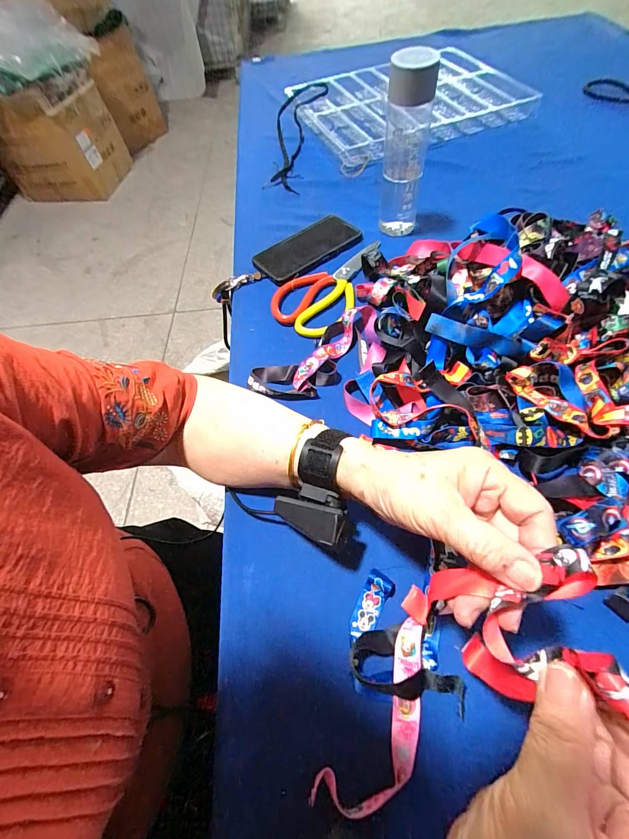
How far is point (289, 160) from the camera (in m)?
0.699
